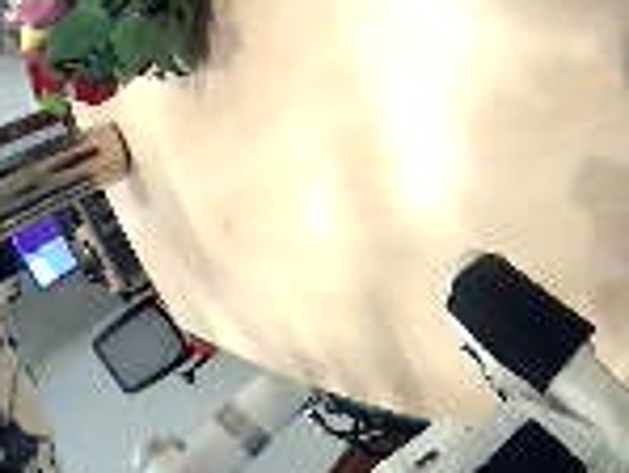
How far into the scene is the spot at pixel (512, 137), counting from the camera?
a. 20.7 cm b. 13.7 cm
b
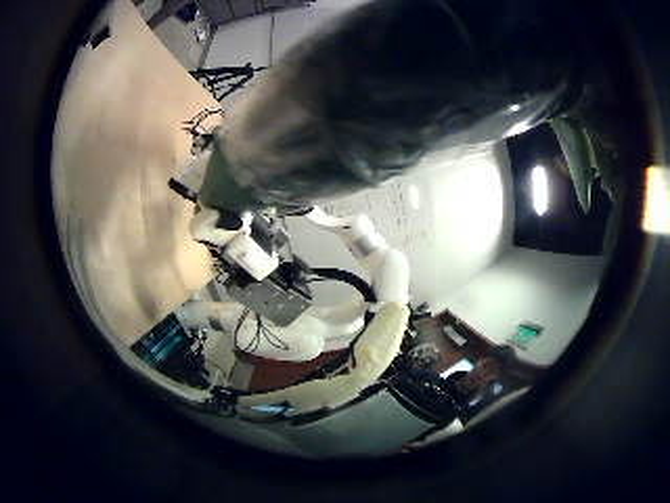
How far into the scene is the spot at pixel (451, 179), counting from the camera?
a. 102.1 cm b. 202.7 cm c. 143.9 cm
a
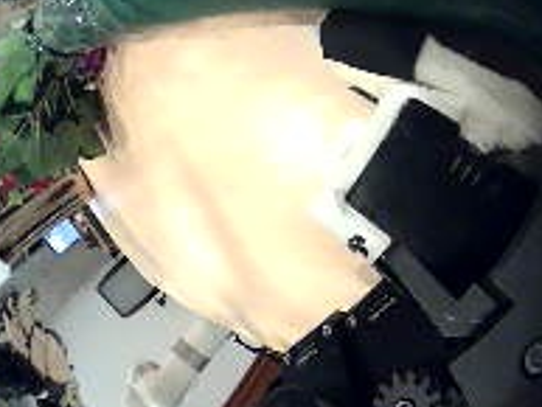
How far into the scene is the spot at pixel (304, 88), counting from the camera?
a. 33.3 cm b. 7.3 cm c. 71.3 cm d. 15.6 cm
b
